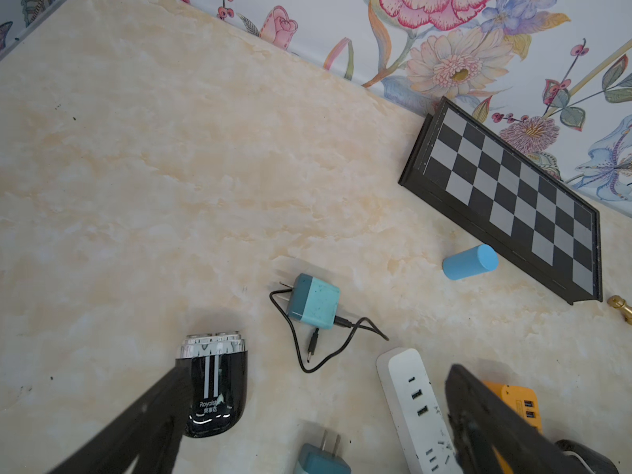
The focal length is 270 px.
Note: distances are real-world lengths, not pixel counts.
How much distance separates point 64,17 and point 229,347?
0.407 m

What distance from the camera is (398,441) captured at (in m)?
0.265

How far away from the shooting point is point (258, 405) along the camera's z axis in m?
0.243

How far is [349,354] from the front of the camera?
11.03 inches

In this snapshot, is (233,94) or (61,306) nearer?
(61,306)

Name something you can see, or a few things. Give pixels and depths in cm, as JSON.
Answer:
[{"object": "white power strip", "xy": [412, 394], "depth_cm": 25.9}, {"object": "black shaver", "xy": [213, 389], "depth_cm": 21.1}, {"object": "table", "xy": [108, 185], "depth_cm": 26.8}]

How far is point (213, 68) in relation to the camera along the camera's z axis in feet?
1.146

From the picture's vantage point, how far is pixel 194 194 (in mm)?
288

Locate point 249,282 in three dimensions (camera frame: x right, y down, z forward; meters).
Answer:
(-0.069, 0.043, 0.275)

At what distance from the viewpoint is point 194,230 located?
0.908ft

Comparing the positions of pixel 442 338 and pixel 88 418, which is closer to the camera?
pixel 88 418

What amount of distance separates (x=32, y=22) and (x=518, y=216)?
0.670 metres

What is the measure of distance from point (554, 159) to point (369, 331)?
49.6cm

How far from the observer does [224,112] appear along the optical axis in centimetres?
33.2

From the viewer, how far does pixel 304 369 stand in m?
0.258

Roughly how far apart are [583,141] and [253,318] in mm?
596

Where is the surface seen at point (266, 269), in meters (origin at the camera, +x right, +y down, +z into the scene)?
(-0.052, 0.032, 0.285)

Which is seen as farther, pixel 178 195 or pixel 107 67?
pixel 107 67
